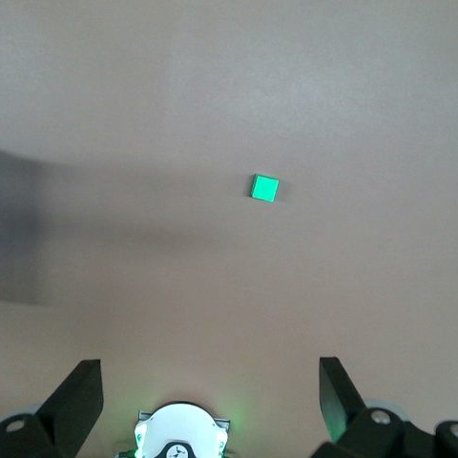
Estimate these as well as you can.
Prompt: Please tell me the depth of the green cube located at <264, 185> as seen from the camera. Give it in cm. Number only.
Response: 59.5

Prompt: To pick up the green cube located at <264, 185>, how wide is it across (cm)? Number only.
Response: 3.7

